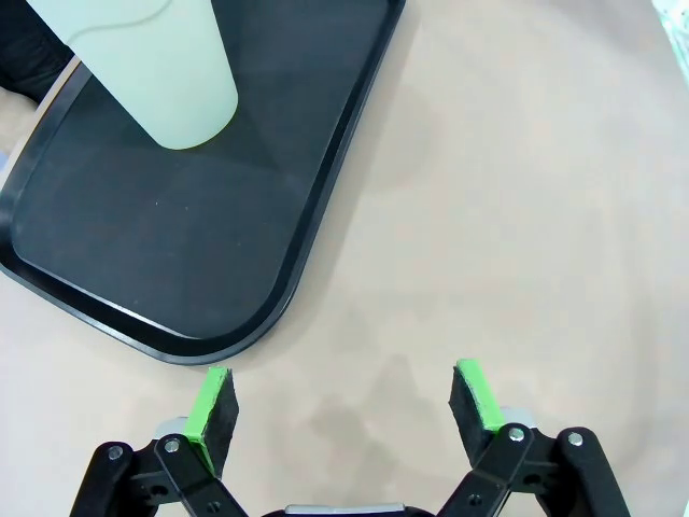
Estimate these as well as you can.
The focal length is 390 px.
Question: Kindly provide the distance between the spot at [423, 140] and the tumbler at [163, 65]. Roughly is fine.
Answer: 0.15 meters

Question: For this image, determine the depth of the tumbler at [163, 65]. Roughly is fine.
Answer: 0.16 meters

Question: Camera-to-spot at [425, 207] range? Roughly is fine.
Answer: 0.21 meters

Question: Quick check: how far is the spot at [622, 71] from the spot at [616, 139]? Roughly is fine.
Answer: 0.09 meters

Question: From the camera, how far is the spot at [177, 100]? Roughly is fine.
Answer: 0.19 meters

